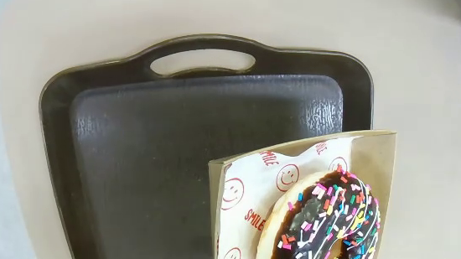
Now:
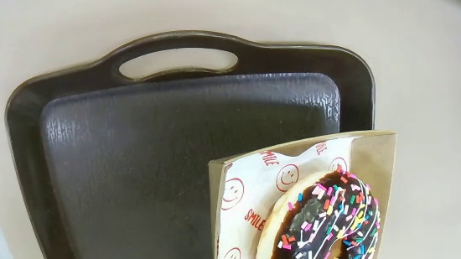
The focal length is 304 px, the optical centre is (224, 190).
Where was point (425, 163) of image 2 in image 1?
[420, 159]
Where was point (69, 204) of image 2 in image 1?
[93, 188]
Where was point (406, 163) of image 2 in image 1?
[403, 159]
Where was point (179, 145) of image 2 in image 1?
[200, 136]
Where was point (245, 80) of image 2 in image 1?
[260, 80]
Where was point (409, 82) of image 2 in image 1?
[405, 86]
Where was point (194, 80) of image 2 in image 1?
[216, 79]
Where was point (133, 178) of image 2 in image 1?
[157, 165]
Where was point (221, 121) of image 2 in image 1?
[238, 116]
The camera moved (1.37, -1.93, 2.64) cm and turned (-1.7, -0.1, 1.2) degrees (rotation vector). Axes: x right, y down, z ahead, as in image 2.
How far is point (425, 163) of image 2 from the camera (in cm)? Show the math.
Match in image 1: (420, 159)
Lens distortion: too large to triangulate
Estimated depth ~ 26.2 cm
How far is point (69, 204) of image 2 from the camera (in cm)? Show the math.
Match in image 1: (93, 188)
Lens distortion: too large to triangulate
Estimated depth ~ 25.0 cm
